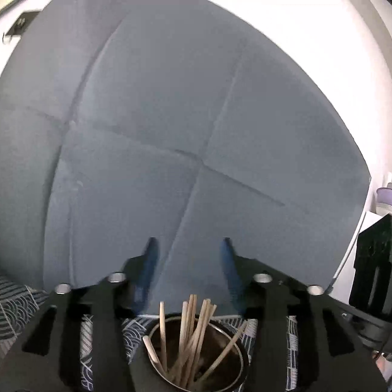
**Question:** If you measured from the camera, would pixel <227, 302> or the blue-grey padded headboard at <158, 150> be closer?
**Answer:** the blue-grey padded headboard at <158, 150>

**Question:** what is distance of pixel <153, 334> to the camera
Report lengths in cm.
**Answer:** 13.4 centimetres

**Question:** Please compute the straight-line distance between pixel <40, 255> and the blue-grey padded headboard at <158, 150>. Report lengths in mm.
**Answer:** 264 millimetres

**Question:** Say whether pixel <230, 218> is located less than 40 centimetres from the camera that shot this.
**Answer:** yes

